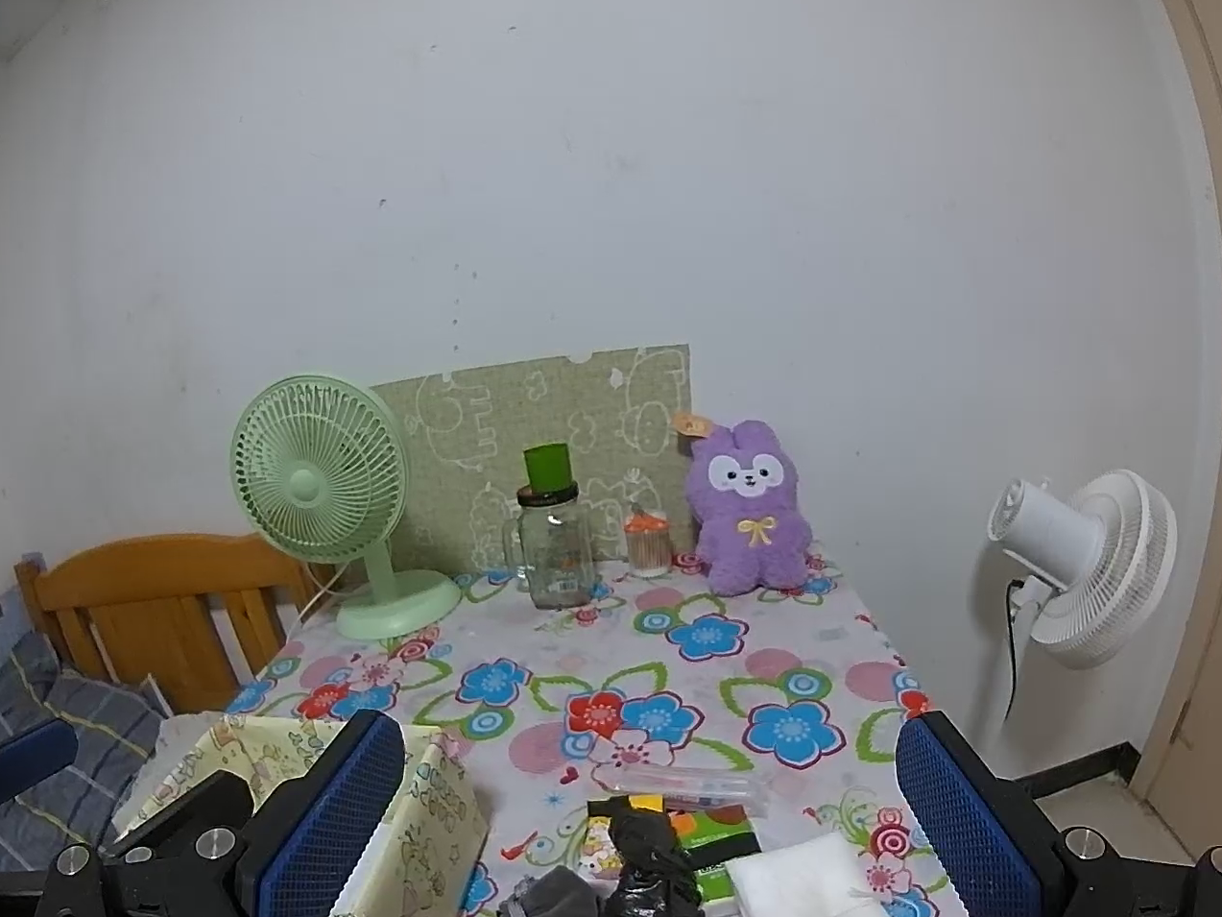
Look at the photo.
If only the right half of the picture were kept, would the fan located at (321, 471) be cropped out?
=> yes
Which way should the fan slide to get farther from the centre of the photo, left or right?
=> left
